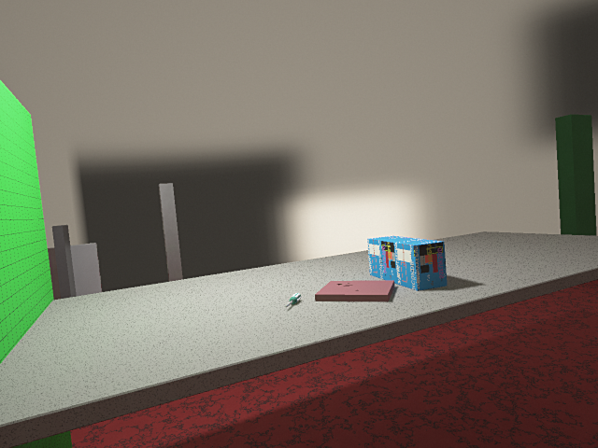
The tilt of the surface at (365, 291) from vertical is 88°.
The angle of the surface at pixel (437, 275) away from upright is 0°.
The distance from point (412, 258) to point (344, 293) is 17.9 cm.
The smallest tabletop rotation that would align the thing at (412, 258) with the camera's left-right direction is 73°.
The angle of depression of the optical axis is 3°.
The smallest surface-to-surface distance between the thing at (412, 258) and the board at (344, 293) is 1.7 cm.
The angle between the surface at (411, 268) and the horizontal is 90°.
